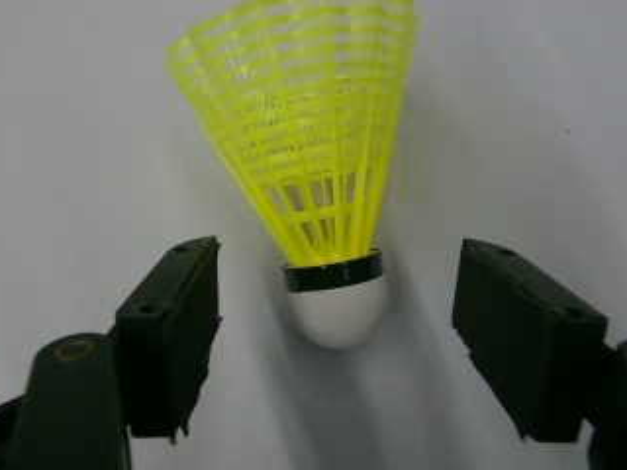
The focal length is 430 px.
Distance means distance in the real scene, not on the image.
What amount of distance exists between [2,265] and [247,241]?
80 millimetres

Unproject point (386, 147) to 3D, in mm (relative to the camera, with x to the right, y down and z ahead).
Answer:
(18, -21, 104)

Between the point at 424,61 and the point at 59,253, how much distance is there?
0.134 m

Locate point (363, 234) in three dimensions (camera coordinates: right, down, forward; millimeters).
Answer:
(12, 0, 107)

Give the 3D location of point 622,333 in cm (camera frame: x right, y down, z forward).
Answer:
(8.7, 2.8, 12.3)

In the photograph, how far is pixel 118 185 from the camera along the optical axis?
136 millimetres

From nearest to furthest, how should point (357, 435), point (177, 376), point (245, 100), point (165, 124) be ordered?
1. point (177, 376)
2. point (245, 100)
3. point (357, 435)
4. point (165, 124)

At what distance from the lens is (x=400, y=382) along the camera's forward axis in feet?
0.399

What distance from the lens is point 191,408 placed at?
73mm

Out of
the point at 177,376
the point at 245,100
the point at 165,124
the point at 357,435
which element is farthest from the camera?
the point at 165,124

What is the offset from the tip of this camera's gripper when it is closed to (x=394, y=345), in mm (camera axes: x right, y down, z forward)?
(19, 23, 11)

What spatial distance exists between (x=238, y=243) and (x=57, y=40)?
101 mm

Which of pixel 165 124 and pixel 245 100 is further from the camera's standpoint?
pixel 165 124

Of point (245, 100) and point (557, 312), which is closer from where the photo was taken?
point (557, 312)

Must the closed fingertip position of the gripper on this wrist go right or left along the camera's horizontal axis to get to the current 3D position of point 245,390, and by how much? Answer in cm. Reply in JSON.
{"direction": "left", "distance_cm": 2.4}

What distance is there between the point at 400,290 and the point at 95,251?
96mm

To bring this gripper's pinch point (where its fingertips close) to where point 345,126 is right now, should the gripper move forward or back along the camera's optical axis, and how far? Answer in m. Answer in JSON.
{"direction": "back", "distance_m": 0.018}

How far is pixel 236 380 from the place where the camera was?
123mm

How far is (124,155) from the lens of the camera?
13.8cm

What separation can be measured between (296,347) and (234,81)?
7.5 cm

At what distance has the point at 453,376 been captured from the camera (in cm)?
12.2

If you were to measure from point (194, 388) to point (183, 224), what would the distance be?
0.068 meters

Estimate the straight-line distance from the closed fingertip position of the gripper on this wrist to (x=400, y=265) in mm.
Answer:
27

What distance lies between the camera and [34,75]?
0.145 metres

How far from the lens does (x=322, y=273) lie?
4.20 inches

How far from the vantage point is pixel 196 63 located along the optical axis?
0.092 m

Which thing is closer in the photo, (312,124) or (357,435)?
(312,124)
